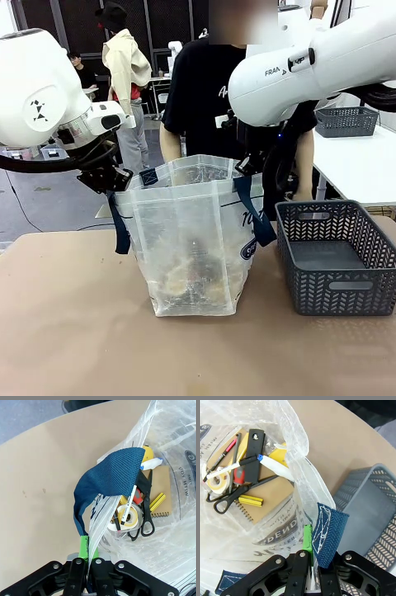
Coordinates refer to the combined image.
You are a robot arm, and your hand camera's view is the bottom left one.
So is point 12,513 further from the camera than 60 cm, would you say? No.
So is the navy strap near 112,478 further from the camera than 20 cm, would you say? No.
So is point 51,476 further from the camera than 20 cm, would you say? Yes.
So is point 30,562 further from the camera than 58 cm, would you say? No.
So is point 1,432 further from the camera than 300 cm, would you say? No.
